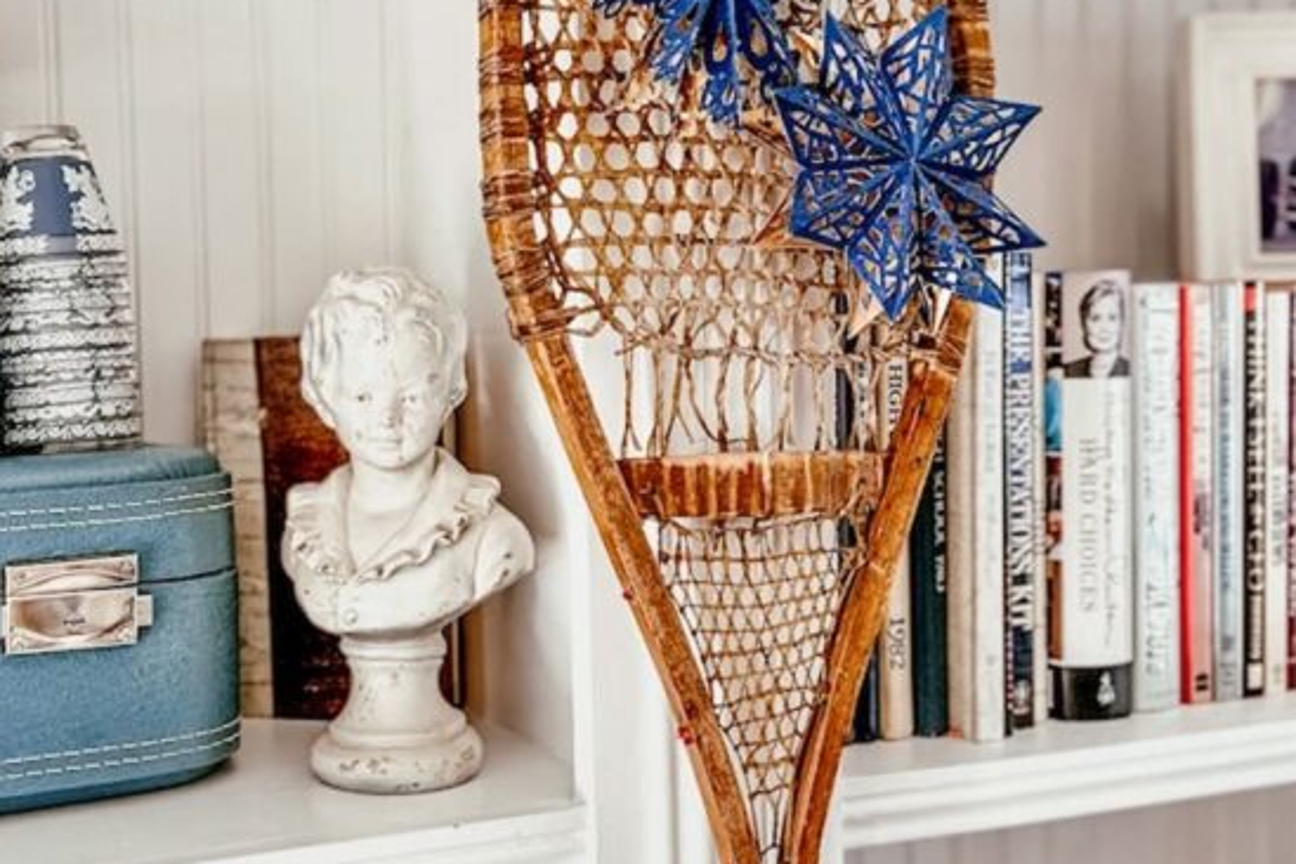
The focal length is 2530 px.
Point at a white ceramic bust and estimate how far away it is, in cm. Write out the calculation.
Position in the image: (395, 532)
Opposite edges: (385, 270), (404, 787)
Size in the image = sqrt((404 - 385)^2 + (787 - 270)^2) = 517 px
Physical size ≈ 25.7 cm
Distance from the camera = focal length * physical size / size in the image = 2530 * 25.7 / 517 = 125.8 cm
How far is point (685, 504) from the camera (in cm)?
116.0
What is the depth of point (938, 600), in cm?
139.3
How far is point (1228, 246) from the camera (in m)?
1.61
